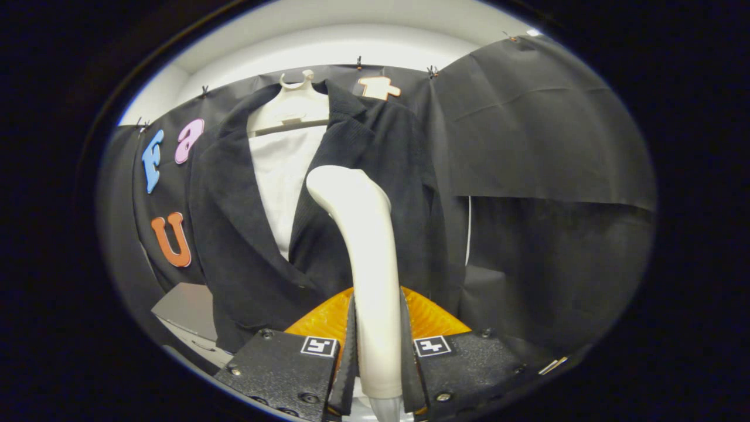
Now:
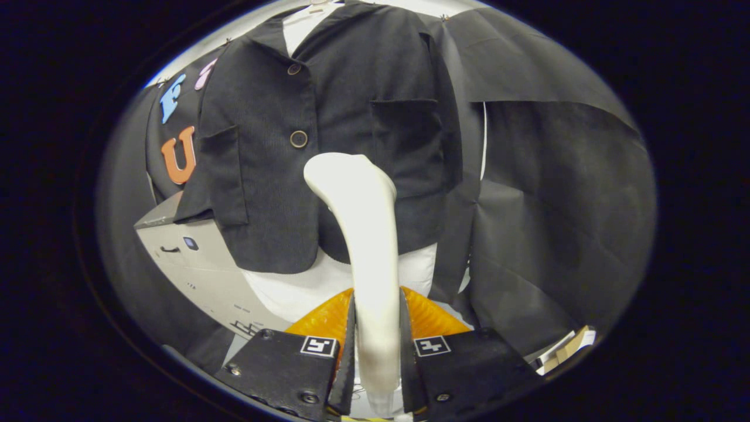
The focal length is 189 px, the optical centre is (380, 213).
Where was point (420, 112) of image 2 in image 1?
hidden
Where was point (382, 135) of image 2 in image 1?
hidden
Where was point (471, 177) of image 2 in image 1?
[455, 267]
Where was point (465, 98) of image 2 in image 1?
[450, 189]
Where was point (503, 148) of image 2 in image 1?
[486, 237]
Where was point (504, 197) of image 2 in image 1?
[487, 279]
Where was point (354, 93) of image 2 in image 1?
hidden
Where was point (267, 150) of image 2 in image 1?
hidden
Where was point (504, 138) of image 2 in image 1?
[488, 227]
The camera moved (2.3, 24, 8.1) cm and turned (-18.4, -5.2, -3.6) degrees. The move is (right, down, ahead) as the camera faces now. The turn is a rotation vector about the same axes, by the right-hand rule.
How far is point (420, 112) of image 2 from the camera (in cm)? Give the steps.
In image 1: hidden, so can't triangulate
Estimated depth ≈ 21.2 cm
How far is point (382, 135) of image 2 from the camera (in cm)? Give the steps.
In image 1: hidden, so can't triangulate
Estimated depth ≈ 22.3 cm
